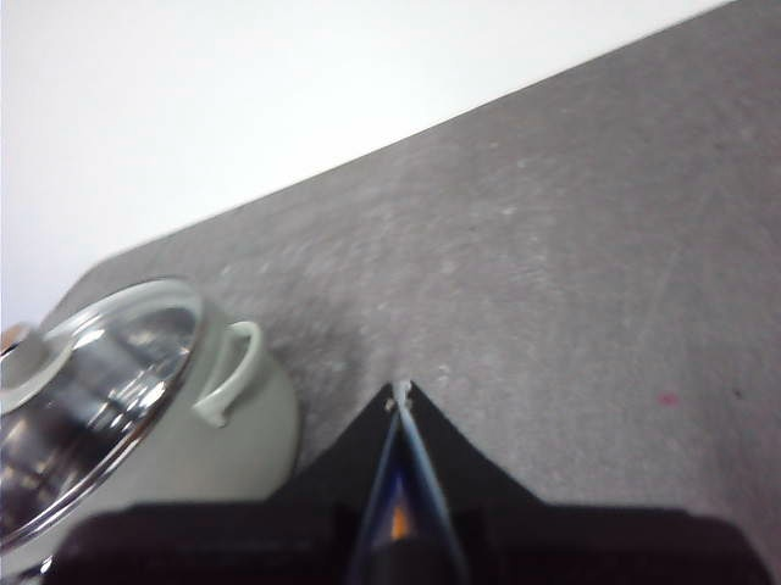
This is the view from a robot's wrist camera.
Question: How far ahead of the fingertips is the lid seen at (88, 383), measured along the gripper's pointing direction (centimeters)?
Answer: 29.5 centimeters

Question: The pot seen at (110, 425): how do the jaws need to move on all three axes to get there (centimeters)?
Answer: 24.9 centimeters left, 20.9 centimeters down and 28.8 centimeters forward

Question: Which way is the lid seen at (88, 383) from the fingertips, left or right, and how far (centimeters)?
Answer: 26.4 centimeters left

